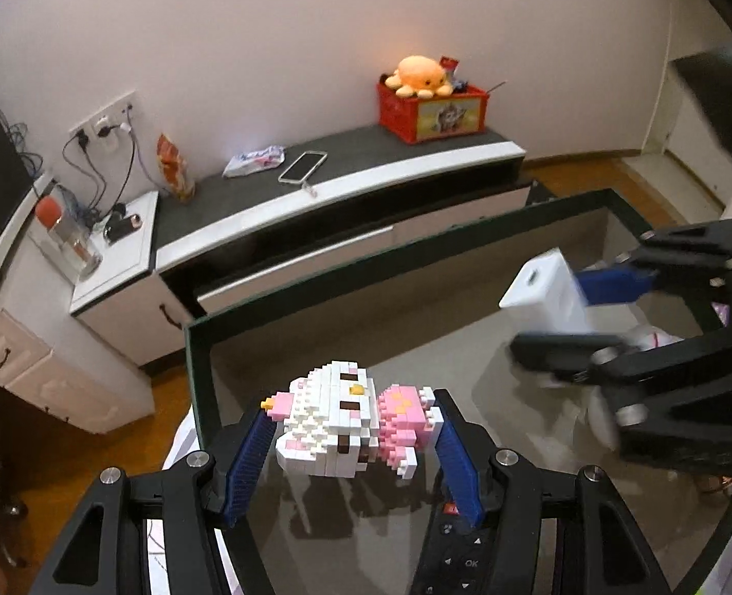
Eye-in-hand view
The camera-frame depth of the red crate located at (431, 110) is 32.9 in.
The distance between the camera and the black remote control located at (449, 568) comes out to 3.5 in.
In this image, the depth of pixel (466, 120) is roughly 35.9 in.
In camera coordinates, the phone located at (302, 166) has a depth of 33.6 in.
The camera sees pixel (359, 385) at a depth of 4.0 in.
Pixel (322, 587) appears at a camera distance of 3.8 in.
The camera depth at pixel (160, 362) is 35.3 in.
